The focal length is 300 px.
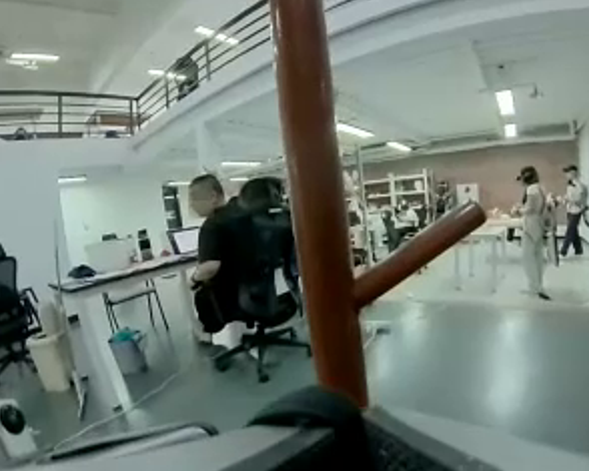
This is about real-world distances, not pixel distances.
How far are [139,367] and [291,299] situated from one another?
152.5cm

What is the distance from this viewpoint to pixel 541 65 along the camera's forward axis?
3016 mm

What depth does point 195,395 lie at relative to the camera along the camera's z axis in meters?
1.906

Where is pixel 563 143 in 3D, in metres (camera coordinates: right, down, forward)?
(5.944, -2.265, 5.086)

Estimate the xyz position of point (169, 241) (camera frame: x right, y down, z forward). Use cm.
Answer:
(-104.3, 4.0, 249.2)

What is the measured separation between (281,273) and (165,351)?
1.641 meters

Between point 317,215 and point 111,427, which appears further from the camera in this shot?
point 111,427

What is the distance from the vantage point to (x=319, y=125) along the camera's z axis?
16.0cm

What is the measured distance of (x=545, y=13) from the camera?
1.690 meters

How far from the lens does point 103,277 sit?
1.882m

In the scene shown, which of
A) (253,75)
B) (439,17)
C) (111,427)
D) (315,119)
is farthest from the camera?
(253,75)

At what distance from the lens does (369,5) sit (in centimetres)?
264.3

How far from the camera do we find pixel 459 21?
7.098 feet

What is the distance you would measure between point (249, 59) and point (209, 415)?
3.921 metres

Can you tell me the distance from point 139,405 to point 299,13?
236.4cm

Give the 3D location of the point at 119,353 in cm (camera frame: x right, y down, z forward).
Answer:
(-146.4, 92.8, 226.6)

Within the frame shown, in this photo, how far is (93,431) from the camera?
1.544 metres

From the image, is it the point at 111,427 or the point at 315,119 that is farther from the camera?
the point at 111,427

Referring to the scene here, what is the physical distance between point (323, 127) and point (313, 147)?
13 millimetres

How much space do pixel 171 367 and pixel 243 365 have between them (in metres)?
0.652

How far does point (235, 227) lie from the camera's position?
6.087 ft

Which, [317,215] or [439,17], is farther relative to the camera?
[439,17]

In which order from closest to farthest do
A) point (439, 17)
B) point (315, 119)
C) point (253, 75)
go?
1. point (315, 119)
2. point (439, 17)
3. point (253, 75)
